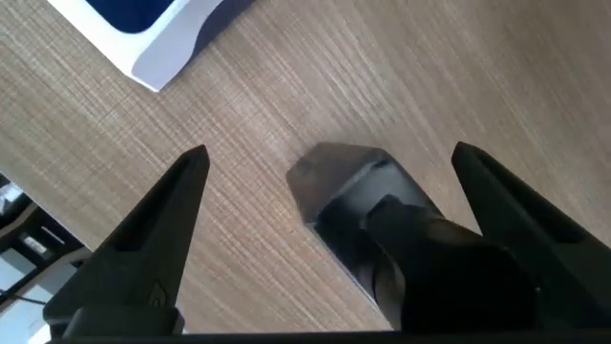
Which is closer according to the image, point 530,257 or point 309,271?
point 530,257

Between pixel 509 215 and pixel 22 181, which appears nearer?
pixel 509 215

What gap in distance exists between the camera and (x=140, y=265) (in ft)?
0.23

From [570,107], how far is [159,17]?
245mm

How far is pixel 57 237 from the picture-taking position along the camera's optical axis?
0.61 m

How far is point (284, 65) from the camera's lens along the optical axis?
0.18m

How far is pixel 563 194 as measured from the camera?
0.21 m

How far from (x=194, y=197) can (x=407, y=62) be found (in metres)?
0.15

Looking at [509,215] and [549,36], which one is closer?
[509,215]

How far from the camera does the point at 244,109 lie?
7.05 inches

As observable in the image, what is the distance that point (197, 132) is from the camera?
178 millimetres

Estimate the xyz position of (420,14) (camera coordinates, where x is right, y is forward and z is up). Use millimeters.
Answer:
(72, 183, 93)

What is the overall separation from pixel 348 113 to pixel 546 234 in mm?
124

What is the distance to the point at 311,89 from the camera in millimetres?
181

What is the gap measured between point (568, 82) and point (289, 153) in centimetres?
18.7

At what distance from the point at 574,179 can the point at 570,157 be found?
1.6 centimetres

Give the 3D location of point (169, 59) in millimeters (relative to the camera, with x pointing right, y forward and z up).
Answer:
(-58, 138, 50)

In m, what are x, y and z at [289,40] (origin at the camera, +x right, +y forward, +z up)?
(-0.006, 0.177, 0.075)

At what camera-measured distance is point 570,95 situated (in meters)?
0.20

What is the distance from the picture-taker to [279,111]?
181 millimetres

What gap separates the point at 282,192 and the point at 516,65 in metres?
0.17
